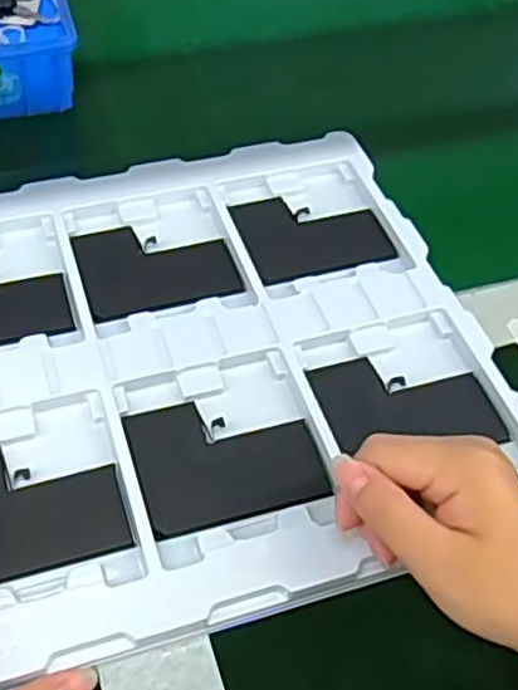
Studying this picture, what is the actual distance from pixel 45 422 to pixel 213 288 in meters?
0.126

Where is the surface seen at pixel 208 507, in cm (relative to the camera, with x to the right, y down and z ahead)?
(-2.5, 7.8, 37.8)

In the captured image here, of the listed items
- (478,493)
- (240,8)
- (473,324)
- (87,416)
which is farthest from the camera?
(240,8)

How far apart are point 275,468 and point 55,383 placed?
0.395 feet

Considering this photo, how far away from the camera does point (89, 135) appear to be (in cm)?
55.3

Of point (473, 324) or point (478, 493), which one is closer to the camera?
point (478, 493)

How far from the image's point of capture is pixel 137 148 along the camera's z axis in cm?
55.5

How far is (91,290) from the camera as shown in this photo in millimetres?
440

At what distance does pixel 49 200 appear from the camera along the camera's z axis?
471 mm

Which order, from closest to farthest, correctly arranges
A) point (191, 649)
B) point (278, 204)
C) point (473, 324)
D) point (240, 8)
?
point (191, 649)
point (473, 324)
point (278, 204)
point (240, 8)

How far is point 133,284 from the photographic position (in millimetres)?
449

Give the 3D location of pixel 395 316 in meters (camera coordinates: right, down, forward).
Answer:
(0.077, -0.017, 0.451)

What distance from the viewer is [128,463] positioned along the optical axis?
1.242 feet

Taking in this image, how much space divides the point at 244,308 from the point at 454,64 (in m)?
0.338

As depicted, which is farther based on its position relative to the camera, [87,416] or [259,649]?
[87,416]

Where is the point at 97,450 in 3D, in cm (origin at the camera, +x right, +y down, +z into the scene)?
(-8.1, 5.3, 38.5)

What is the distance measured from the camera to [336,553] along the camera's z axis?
1.205 ft

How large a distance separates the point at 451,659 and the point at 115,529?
0.162 metres

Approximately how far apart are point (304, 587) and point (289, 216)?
0.772 feet

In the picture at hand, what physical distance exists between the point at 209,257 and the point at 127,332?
0.078m

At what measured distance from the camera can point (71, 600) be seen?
0.341m

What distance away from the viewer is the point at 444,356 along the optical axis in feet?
1.460

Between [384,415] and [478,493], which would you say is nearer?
[478,493]
